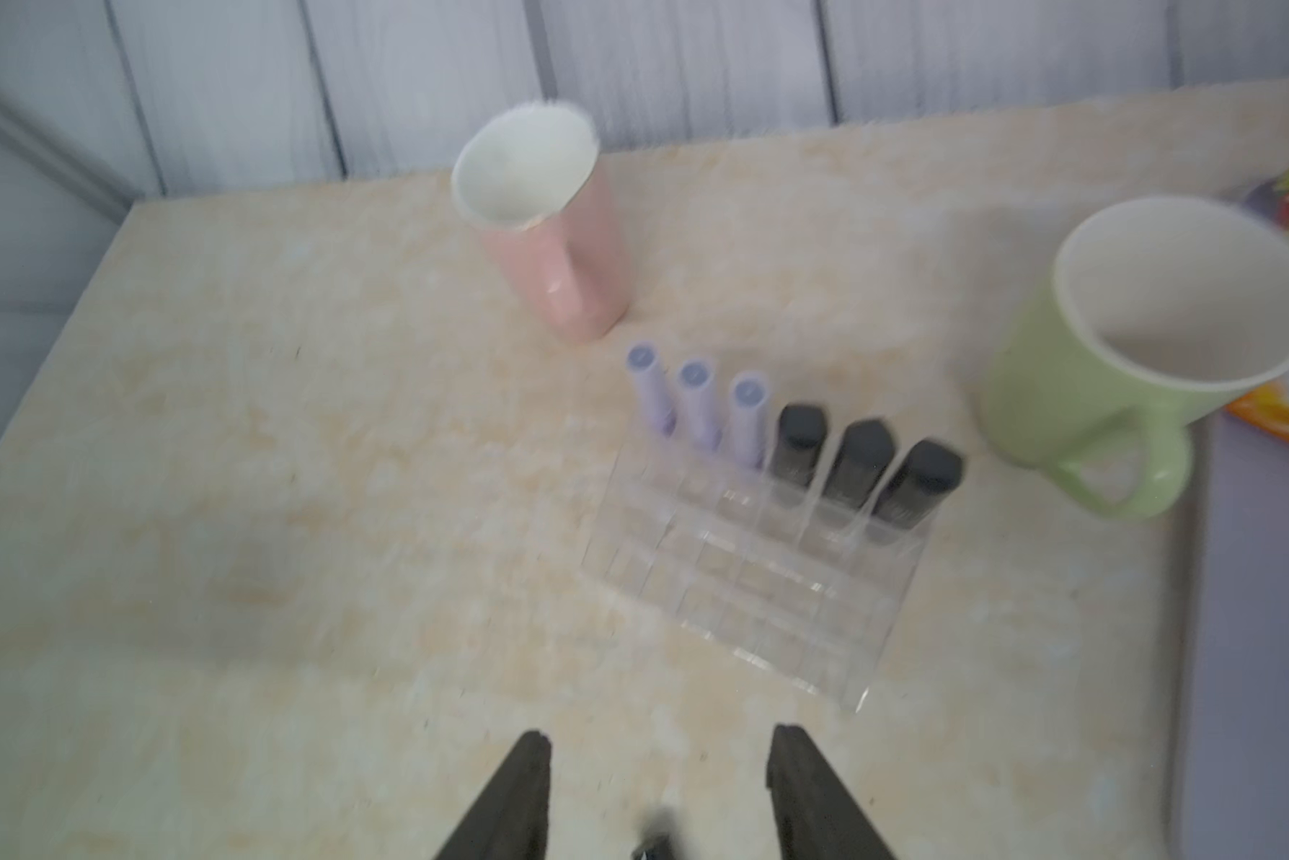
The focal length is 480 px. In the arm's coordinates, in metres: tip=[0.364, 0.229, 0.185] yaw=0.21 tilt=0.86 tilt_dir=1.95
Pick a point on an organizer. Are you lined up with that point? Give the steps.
Organizer: at (760, 599)
Where the gripper would land, going straight down: (723, 698)
Offset right in the image ~ 0.022 m
Offset up in the image ~ 0.046 m
Image right, in the arm's axes = (cos(yaw), sin(yaw)) = (cos(0.21), sin(0.21)) = (0.978, 0.208)
Image up, in the arm's axes = (-sin(yaw), cos(yaw)) = (-0.208, 0.978)
Move = offset right * image right + offset up * image up = 0.022 * (0.978, 0.208) + 0.046 * (-0.208, 0.978) = (0.012, 0.050) m
New position = tip + move = (0.364, 0.229) + (0.012, 0.050) = (0.376, 0.279) m
Distance to move = sqrt(0.012**2 + 0.050**2) = 0.051 m
Lined up (within 0.02 m)? 0.051 >= 0.02, so no
